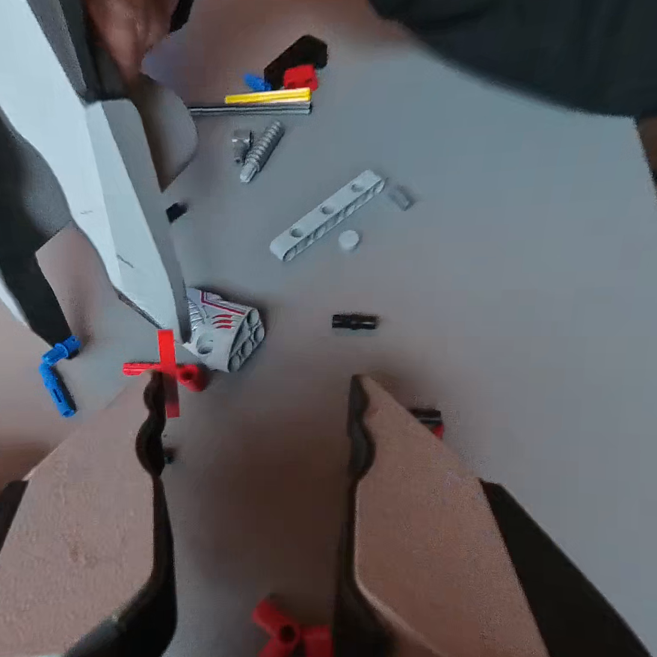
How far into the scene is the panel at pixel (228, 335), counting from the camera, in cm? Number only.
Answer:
17.0
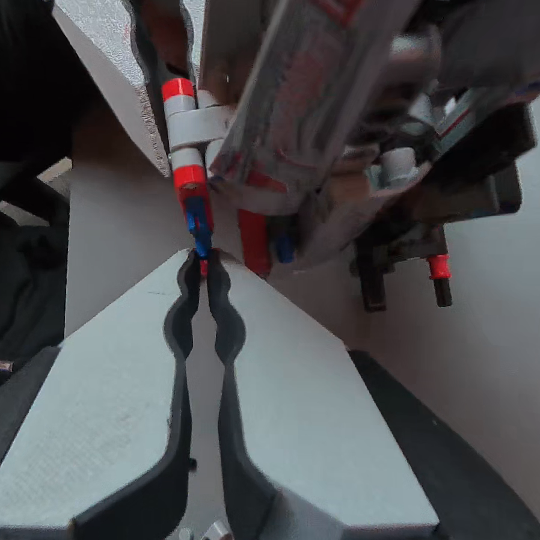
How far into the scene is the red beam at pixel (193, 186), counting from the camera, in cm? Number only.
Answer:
11.2
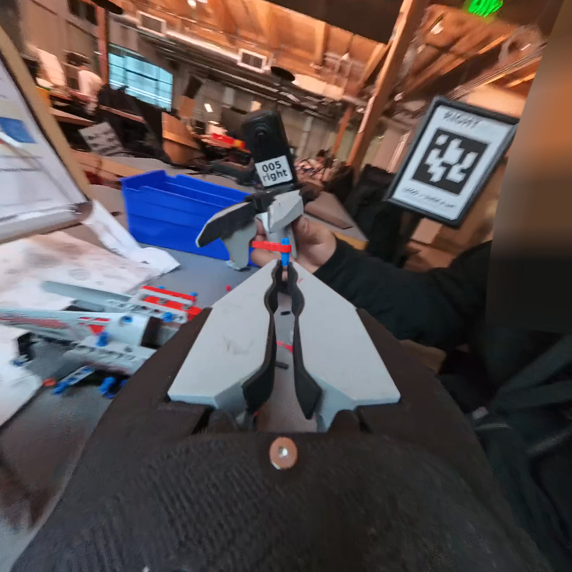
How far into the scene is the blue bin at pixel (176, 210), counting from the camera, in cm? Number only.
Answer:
40.0
